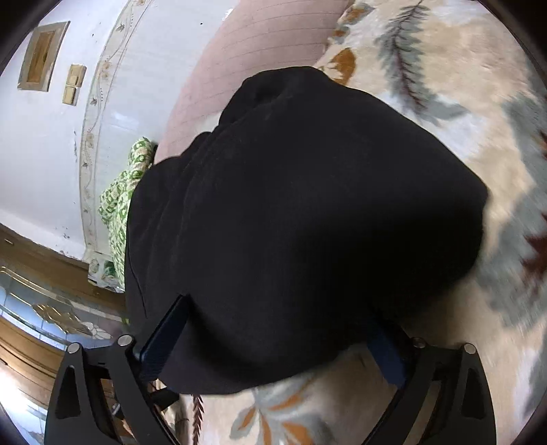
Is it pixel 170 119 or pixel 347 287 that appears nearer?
pixel 347 287

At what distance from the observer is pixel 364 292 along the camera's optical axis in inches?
3.30

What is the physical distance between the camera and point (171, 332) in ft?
0.292

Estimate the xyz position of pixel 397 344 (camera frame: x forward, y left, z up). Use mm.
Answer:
(64, -51, -43)

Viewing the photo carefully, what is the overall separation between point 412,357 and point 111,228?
2.918 feet

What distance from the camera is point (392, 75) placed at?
0.365ft

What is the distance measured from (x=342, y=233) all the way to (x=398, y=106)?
0.366ft

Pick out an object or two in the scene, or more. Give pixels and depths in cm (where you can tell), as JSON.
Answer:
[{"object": "pink headboard", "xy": [239, 58], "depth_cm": 28.1}, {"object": "leaf-print blanket", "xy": [444, 102]}]

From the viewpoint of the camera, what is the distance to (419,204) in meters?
0.073

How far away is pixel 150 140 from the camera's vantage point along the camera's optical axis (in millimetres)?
617

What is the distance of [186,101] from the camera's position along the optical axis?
1.186 ft

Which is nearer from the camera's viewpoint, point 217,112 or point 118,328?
point 217,112

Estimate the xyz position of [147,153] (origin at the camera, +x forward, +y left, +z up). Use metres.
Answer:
(0.566, 0.402, 0.271)

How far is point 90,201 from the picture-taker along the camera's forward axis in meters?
0.739

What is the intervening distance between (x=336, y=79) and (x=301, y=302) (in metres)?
0.231

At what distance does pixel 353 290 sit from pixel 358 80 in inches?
7.53

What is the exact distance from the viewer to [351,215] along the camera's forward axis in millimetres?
84

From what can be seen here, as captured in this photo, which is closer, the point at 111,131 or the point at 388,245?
the point at 388,245
